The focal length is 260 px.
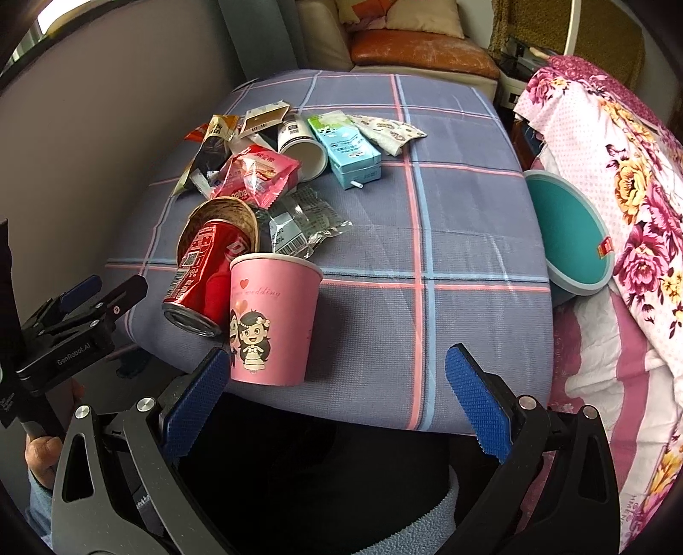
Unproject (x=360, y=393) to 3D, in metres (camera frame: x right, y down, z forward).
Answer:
(0.018, 0.093, 0.191)

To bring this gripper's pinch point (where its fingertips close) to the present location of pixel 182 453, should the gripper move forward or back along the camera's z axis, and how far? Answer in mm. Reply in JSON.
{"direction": "back", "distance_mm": 70}

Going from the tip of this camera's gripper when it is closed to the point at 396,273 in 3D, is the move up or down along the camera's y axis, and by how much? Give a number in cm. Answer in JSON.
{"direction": "up", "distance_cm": 3.8}

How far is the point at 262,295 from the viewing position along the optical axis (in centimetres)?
16.4

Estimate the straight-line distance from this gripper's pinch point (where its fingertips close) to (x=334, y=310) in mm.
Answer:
95

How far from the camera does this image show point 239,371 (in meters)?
0.155

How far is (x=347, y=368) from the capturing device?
7.92 inches

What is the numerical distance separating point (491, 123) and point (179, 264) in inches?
19.30

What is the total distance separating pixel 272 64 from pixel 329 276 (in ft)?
2.883

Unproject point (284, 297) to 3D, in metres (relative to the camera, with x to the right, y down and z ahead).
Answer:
(-0.034, 0.014, 0.168)

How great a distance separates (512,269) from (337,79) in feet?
1.615

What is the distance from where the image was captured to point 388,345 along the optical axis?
20.6 centimetres

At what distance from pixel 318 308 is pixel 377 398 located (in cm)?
9.2

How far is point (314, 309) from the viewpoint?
0.191 meters

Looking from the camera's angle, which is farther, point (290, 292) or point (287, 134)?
point (287, 134)

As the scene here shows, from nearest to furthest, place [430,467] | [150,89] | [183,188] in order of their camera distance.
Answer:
[430,467] → [183,188] → [150,89]

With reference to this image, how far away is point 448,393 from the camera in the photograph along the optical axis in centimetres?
18.2

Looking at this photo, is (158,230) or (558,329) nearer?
(158,230)

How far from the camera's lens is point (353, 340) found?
0.693ft

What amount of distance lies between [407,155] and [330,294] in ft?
0.684

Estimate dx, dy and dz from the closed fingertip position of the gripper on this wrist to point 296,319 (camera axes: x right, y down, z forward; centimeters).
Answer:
(-2.8, -0.7, 4.2)

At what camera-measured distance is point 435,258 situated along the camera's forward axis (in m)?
0.234

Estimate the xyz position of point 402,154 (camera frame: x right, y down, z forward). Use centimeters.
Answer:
(8.4, -15.5, 30.4)

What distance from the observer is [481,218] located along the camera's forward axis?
0.809ft

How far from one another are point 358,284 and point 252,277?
0.099m

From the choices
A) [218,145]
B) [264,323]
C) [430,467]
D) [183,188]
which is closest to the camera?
[264,323]

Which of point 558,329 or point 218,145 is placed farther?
point 558,329
